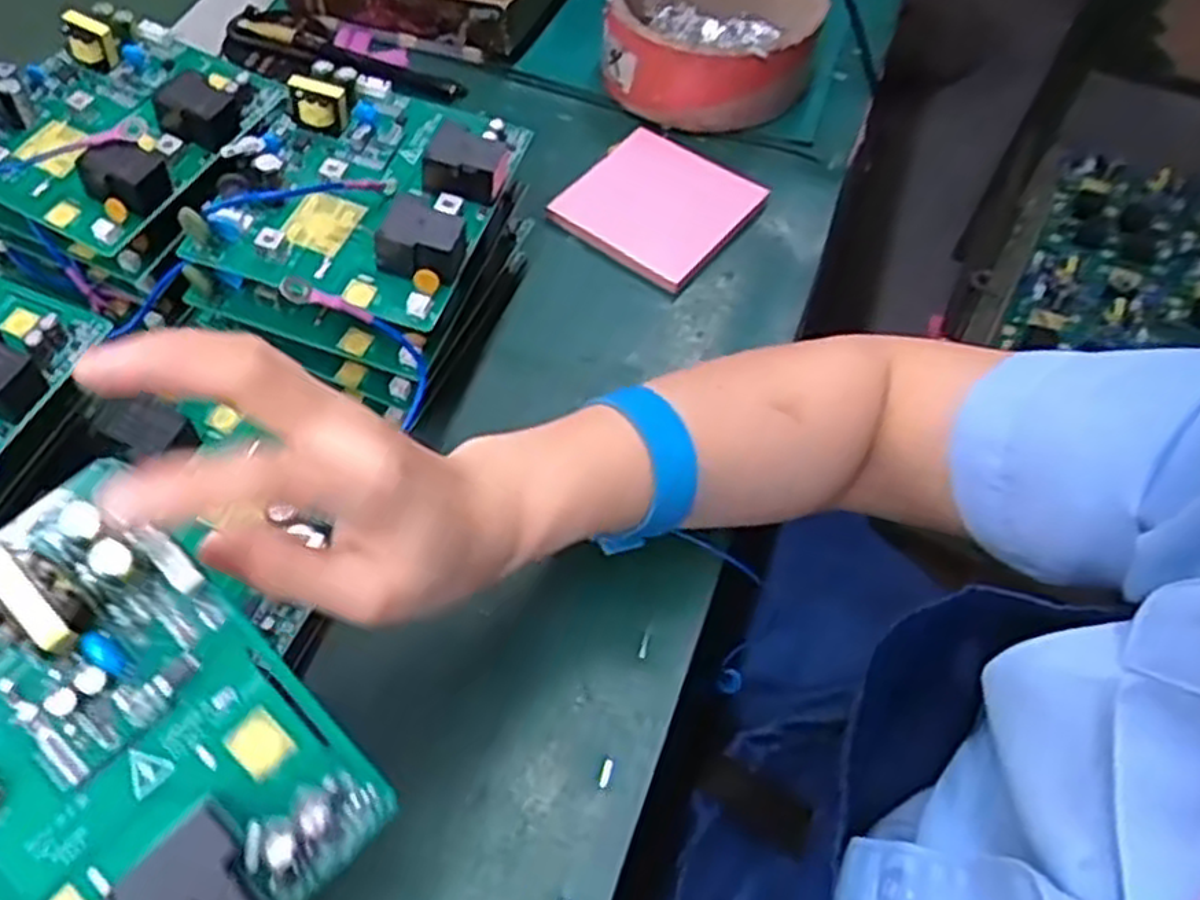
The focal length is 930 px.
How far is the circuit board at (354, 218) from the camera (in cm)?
39.9
